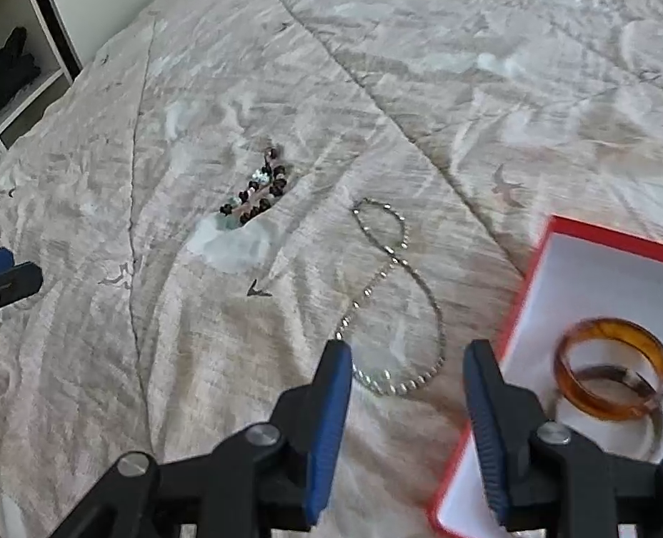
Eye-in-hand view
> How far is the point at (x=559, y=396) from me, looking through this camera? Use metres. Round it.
0.22 metres
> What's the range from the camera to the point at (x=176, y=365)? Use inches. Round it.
12 inches
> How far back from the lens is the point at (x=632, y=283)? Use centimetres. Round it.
25 centimetres
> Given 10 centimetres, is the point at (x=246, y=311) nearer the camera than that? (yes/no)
No
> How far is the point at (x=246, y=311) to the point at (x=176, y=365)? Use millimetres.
67 millimetres
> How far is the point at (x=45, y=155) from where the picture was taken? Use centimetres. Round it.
62 centimetres
